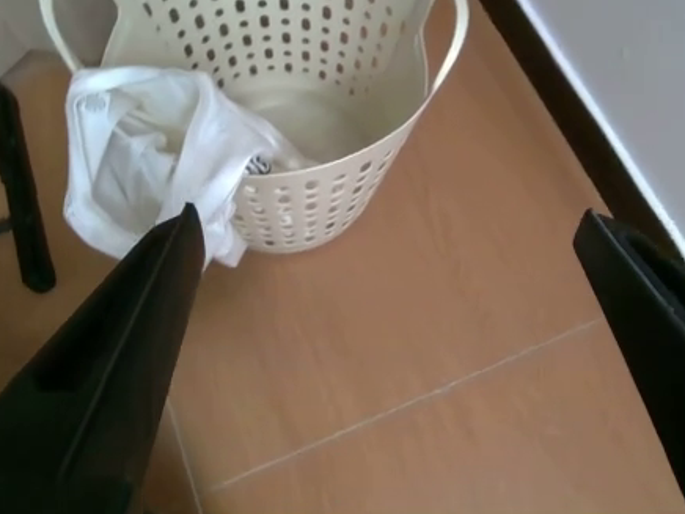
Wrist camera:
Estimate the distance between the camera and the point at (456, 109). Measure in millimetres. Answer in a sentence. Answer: The camera is separated from the point at (456, 109) by 980 millimetres.
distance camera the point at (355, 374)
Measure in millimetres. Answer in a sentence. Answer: The point at (355, 374) has a depth from the camera of 796 millimetres.
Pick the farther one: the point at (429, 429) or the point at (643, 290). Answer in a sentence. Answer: Between the point at (429, 429) and the point at (643, 290), the greater distance from the camera belongs to the point at (429, 429).
